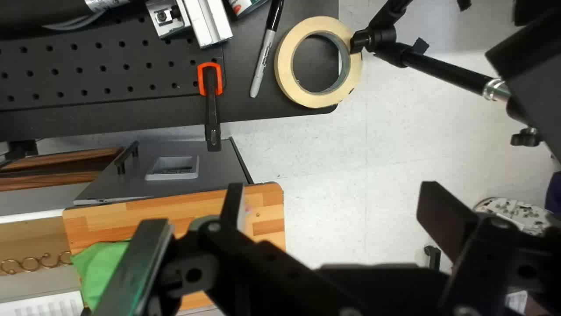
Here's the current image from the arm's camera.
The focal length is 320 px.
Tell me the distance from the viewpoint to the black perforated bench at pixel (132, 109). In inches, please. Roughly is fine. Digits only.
21
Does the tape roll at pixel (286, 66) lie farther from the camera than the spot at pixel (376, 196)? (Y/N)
N.
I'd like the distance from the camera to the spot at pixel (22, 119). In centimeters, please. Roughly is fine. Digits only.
52
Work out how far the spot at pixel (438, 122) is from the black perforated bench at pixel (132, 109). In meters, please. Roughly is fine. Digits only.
1.16
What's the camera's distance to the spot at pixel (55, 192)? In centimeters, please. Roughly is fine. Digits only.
65
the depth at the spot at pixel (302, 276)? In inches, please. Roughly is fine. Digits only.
3
